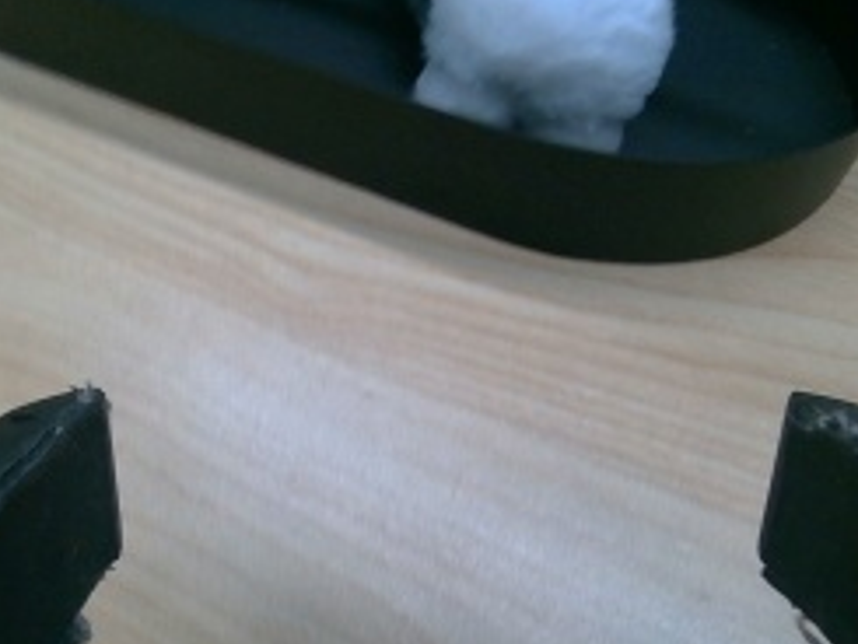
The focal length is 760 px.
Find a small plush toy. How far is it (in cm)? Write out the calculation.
Location: (544, 47)
Endpoints: (429, 64), (663, 64)
Apparent span = 663 - 429 = 234 px
Real span: about 5.2 cm
Distance from the camera = focal length * real span / apparent span = 760 * 5.2 / 234 = 16.9 cm
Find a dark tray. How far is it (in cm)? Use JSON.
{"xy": [278, 57], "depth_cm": 16.8}
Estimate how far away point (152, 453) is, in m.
0.144
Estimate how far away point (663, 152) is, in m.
0.197
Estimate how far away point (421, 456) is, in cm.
14.6
